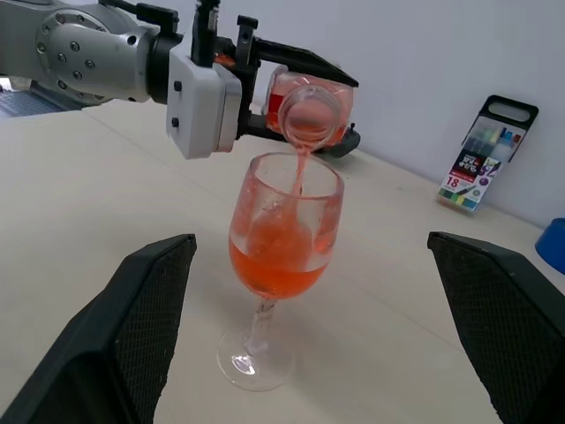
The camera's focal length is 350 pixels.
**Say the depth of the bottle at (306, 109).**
Approx. 22.0 cm

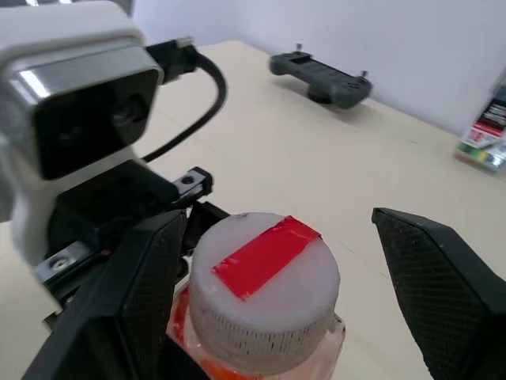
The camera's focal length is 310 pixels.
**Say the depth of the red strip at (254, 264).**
Approx. 9.1 cm

